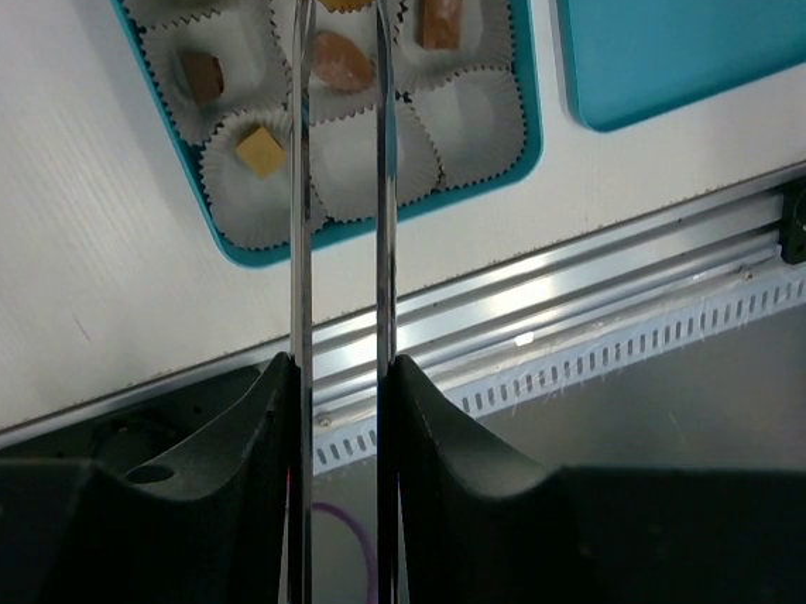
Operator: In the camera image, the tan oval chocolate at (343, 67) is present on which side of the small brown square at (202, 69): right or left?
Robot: right
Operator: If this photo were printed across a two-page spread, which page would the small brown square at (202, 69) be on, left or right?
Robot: left
